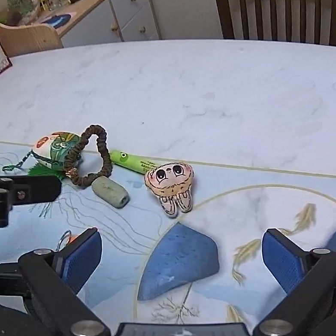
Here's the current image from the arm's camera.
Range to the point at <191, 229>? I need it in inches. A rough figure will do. Around 13 in
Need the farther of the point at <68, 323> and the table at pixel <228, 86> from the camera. The table at pixel <228, 86>
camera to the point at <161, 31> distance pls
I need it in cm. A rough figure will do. Around 129 cm
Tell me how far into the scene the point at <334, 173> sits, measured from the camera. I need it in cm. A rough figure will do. Around 33 cm
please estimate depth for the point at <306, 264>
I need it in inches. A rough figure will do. Around 4 in
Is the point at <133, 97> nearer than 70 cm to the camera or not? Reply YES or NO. YES
